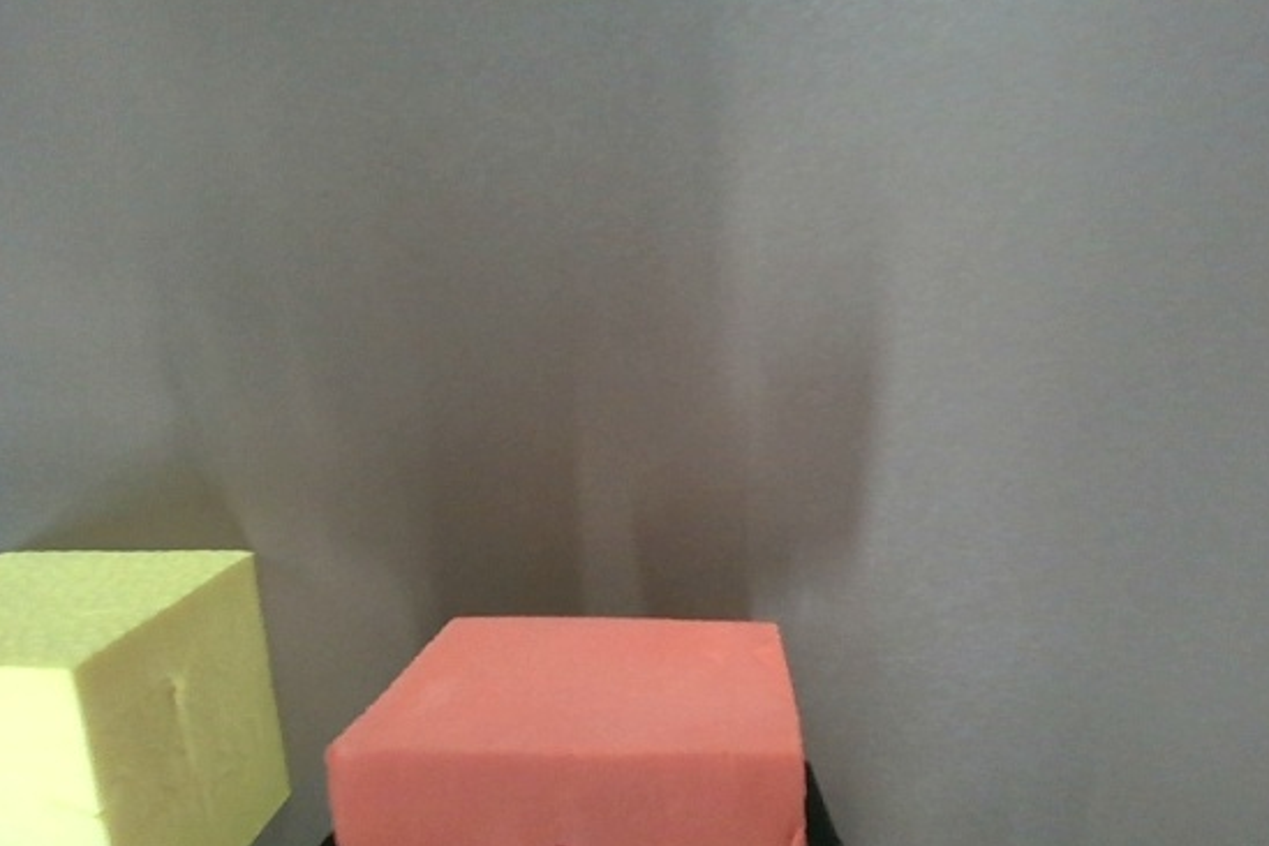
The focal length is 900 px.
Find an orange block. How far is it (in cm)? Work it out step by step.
Pixel: (567, 798)
Edges: (336, 828), (803, 828)
Span in the image = 803 - 336 = 467 px
Actual span ≈ 6.1 cm
Distance = focal length × actual span / span in the image = 900 × 6.1 / 467 = 11.8 cm
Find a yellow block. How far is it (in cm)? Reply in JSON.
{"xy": [95, 738], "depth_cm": 14.8}
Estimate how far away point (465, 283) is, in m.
0.18
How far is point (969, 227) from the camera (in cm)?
17.2
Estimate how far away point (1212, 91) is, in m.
0.16
